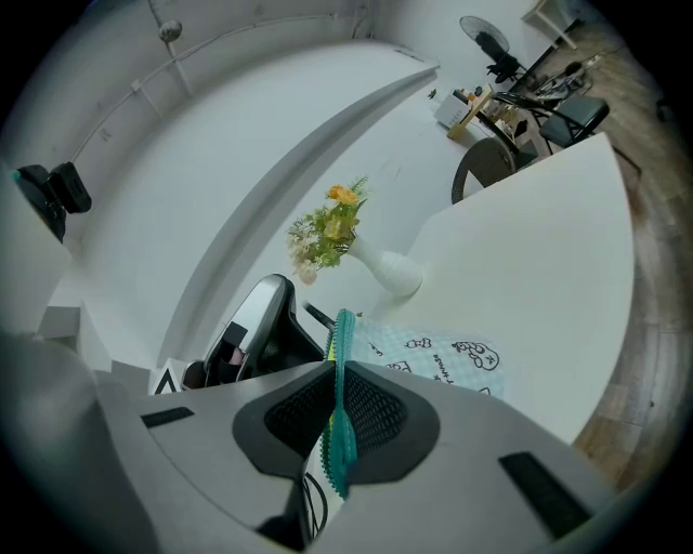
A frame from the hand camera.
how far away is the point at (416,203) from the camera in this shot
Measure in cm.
Somewhere near 89.1 cm.
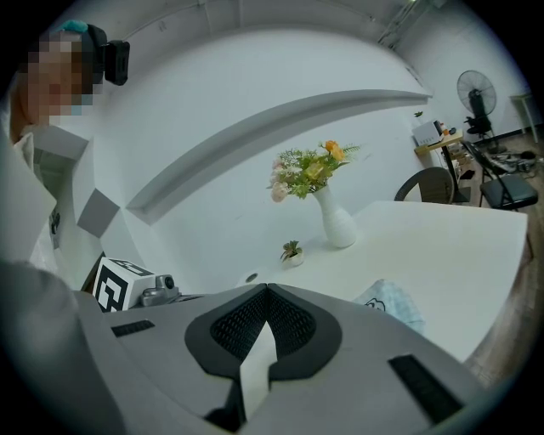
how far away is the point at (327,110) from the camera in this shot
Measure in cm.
Somewhere near 75.6 cm.
